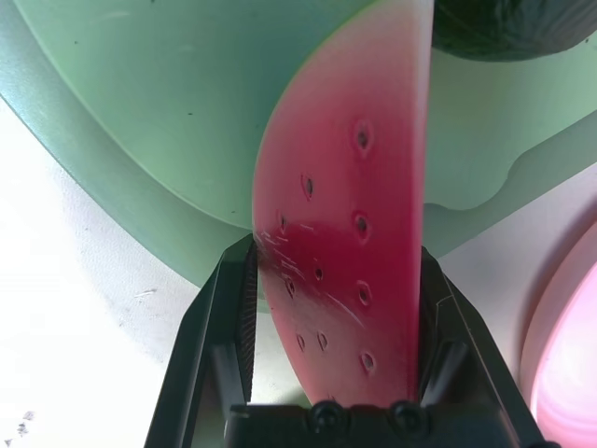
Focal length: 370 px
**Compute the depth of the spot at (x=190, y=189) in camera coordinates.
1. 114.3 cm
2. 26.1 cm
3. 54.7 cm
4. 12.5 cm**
4

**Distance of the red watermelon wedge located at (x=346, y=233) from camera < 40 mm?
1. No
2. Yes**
1

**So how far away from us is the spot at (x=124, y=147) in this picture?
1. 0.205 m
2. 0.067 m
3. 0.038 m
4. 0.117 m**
4

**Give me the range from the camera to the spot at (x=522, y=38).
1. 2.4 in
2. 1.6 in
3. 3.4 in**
3

